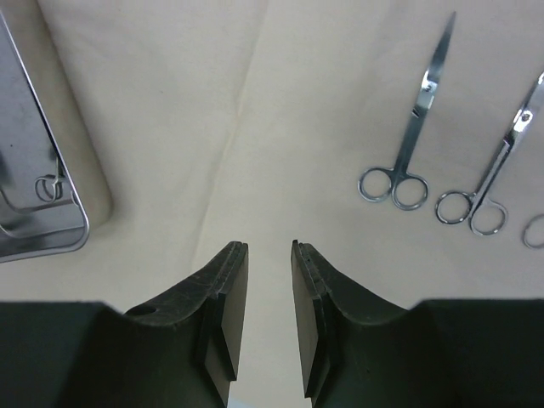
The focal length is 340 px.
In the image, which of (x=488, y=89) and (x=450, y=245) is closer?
(x=488, y=89)

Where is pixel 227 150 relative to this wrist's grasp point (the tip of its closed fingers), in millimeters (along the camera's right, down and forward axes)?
(-31, -60, 118)

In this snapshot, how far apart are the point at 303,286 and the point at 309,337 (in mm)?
17

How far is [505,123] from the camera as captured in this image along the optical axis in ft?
0.744

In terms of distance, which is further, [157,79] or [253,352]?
[253,352]

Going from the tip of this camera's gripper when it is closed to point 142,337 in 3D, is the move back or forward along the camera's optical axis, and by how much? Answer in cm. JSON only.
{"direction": "back", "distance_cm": 10.8}

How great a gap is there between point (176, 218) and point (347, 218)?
0.148 metres

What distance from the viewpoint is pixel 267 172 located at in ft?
0.878

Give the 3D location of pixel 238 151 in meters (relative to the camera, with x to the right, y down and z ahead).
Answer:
(-0.025, -0.041, 0.266)

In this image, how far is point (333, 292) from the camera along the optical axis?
85 millimetres

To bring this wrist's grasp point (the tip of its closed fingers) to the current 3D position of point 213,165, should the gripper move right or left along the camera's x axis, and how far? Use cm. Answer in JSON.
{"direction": "left", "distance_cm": 4.3}

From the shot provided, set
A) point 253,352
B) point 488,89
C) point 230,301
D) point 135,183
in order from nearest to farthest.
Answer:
point 230,301
point 488,89
point 135,183
point 253,352

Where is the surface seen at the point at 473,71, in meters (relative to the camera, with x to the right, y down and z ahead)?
(0.135, -0.087, 0.220)

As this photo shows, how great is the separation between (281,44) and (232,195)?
0.122 meters

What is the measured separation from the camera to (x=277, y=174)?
26.7cm

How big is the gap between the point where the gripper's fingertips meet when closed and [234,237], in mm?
146

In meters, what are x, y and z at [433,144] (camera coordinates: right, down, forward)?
(0.117, -0.042, 0.239)

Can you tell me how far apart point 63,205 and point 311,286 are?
0.305 m

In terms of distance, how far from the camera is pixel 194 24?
241 millimetres

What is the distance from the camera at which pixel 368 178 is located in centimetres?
25.5

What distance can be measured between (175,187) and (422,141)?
0.653 ft

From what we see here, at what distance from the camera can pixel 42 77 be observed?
9.63 inches

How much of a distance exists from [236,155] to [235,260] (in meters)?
0.164

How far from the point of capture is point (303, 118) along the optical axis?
249 mm

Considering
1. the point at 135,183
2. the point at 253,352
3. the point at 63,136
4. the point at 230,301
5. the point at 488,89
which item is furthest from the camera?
the point at 253,352

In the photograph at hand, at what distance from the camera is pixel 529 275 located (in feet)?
0.846

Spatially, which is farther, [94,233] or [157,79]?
[94,233]
